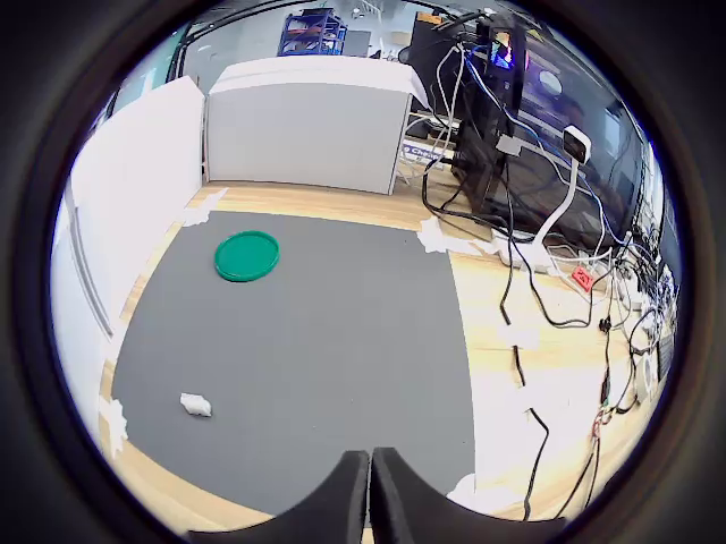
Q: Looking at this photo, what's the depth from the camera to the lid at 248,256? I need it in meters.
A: 0.365
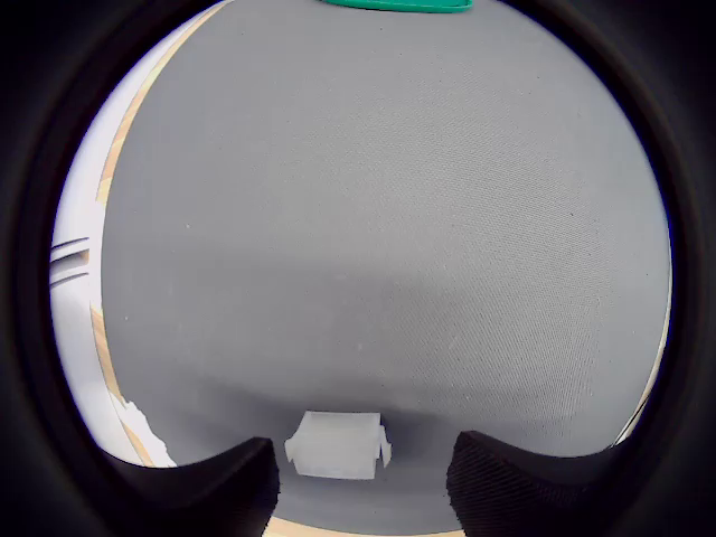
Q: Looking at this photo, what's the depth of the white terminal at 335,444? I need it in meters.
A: 0.074
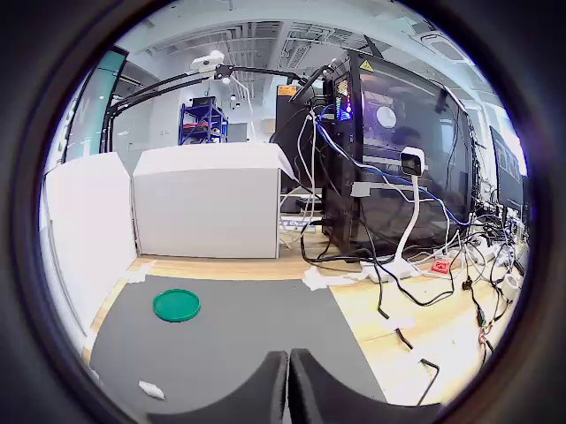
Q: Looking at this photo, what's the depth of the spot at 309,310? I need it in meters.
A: 0.353
